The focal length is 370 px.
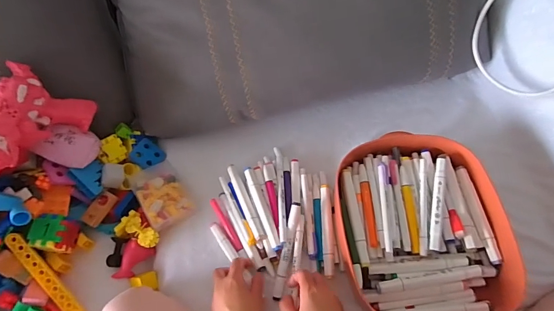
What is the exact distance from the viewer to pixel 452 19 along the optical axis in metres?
0.606

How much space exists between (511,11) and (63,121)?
2.561 feet

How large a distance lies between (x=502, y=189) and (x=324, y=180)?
31.0 centimetres

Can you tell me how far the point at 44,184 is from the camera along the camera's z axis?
0.588m

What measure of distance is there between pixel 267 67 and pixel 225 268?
0.325m

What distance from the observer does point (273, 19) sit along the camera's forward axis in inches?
22.56

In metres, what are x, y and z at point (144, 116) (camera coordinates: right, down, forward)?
(-0.242, -0.071, 0.667)

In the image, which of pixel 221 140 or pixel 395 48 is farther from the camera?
pixel 221 140

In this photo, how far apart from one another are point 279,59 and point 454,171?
1.076ft

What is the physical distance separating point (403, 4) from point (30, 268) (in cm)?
69.7

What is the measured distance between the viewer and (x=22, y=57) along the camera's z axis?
0.603 m

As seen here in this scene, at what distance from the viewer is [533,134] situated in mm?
597

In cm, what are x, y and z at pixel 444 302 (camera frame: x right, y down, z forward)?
(23.3, 20.4, 50.8)

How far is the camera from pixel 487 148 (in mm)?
653

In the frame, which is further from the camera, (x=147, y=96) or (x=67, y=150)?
(x=147, y=96)

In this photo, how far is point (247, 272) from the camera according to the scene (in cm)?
57.2

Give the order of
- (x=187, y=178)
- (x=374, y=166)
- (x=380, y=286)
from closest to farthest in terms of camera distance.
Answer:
(x=380, y=286) → (x=374, y=166) → (x=187, y=178)

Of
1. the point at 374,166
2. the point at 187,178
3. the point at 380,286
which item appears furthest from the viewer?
the point at 187,178

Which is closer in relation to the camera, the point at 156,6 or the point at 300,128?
the point at 156,6

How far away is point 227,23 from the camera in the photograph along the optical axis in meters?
0.585

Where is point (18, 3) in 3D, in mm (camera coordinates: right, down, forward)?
(-429, -253, 608)

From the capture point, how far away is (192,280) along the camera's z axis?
1.937ft

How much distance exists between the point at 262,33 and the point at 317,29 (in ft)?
0.287
